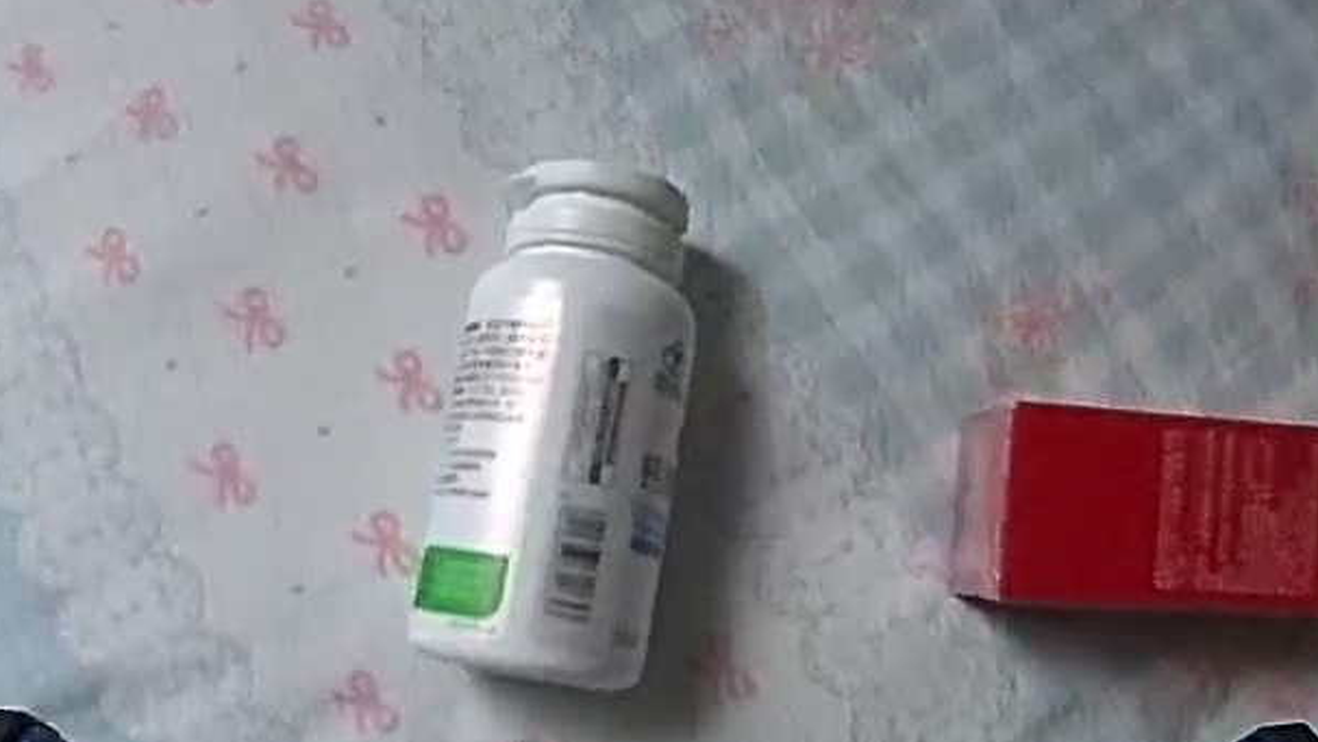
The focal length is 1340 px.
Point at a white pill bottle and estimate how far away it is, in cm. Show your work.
Position in the image: (544, 542)
Endpoints: (520, 678), (608, 166)
Size in pixels = sqrt((608 - 520)^2 + (678 - 166)^2) = 520 px
True size ≈ 10.4 cm
Depth = focal length * true size / size in pixels = 1340 * 10.4 / 520 = 26.8 cm
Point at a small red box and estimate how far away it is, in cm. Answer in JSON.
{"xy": [1210, 514], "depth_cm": 25.6}
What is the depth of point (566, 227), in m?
0.271
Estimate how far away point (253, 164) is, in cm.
30.7
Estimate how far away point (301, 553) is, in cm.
28.9
